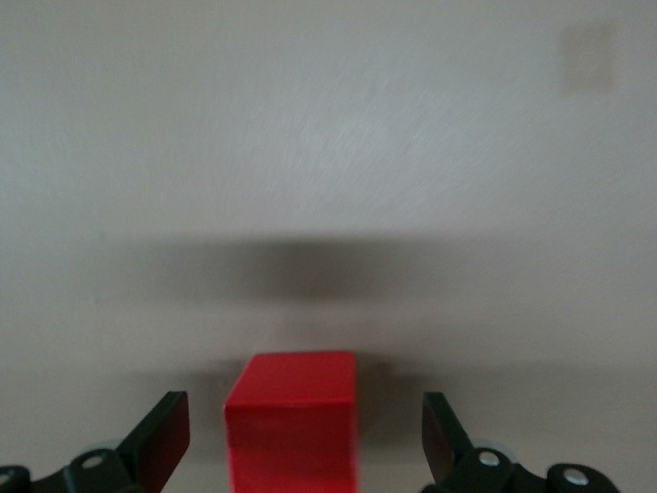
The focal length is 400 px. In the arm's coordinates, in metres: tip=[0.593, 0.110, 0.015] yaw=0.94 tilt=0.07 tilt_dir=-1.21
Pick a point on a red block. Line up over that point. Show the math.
Red block: at (291, 405)
Going straight down, the gripper lands at: (306, 401)
Offset right in the image: about -0.003 m
Offset up in the image: about 0.010 m
Image right, in the arm's axes = (cos(yaw), sin(yaw)) = (cos(0.94), sin(0.94)) = (0.590, 0.808)
Image up, in the arm's axes = (-sin(yaw), cos(yaw)) = (-0.808, 0.590)
Move = offset right * image right + offset up * image up = -0.003 * (0.590, 0.808) + 0.010 * (-0.808, 0.590) = (-0.010, 0.003) m
Target = tip + move = (0.593, 0.110) + (-0.010, 0.003) = (0.583, 0.113) m
Length of the move = sqrt((-0.010)^2 + 0.003^2) = 0.010 m
Lined up before moving (within 0.02 m)? 0.010 < 0.02, so yes
